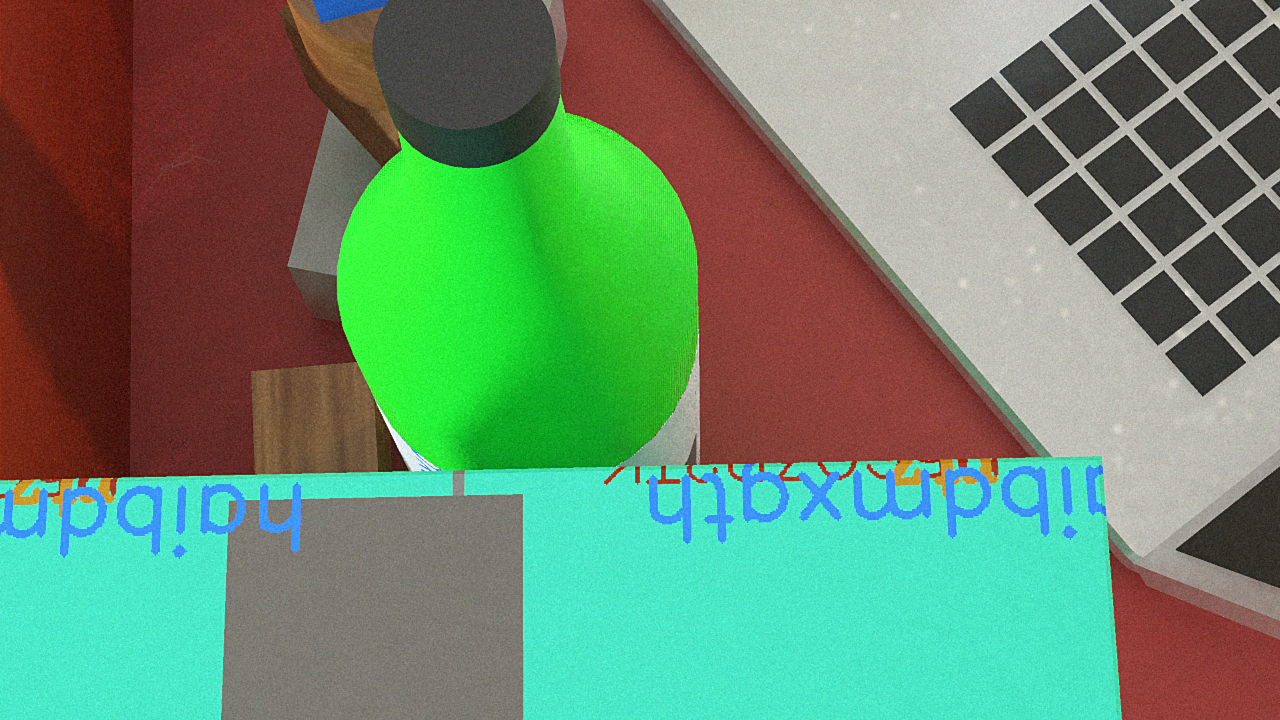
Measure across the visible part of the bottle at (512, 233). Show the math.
True size: about 7.2 cm
Opposite edges: (343, 236), (691, 231)
Size in pixels = sqrt((691 - 343)^2 + (236 - 231)^2) = 348 px
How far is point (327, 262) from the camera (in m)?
0.65
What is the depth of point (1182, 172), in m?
0.69
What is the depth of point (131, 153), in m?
0.71
